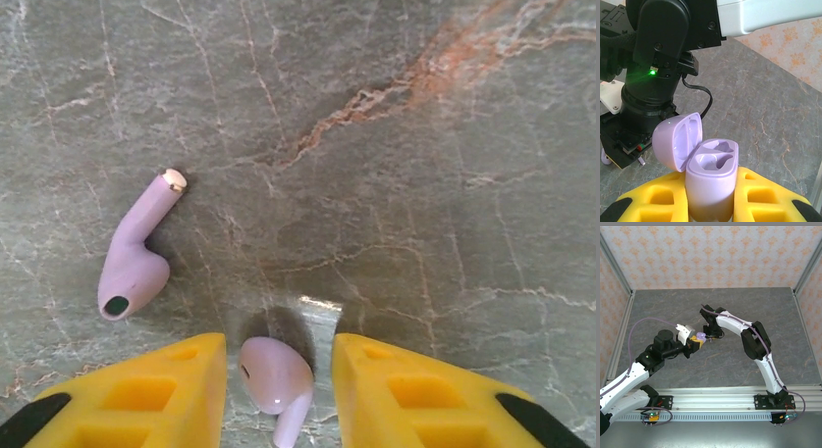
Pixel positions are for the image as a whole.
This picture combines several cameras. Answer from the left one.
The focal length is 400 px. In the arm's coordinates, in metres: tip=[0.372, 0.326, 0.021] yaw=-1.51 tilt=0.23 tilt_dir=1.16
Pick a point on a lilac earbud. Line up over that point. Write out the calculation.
Lilac earbud: pixel (275, 371)
Going straight down, the gripper lands at: (280, 349)
Gap right in the image ~ 0.000 m
Gap up in the image ~ 0.000 m
Image right, in the arm's axes = (cos(yaw), sin(yaw)) = (cos(-1.51), sin(-1.51)) = (0.061, -0.998)
Image up, in the arm's axes = (-sin(yaw), cos(yaw)) = (0.998, 0.061)
Move = gap right * image right + gap up * image up = 0.000 * (0.061, -0.998) + 0.000 * (0.998, 0.061) = (0.000, 0.000) m
New position = tip + move = (0.372, 0.326) + (0.000, 0.000) = (0.372, 0.326) m
Distance to move = sqrt(0.000**2 + 0.000**2) = 0.000 m
Lined up before the move (within 0.02 m)? 0.000 < 0.02, so yes
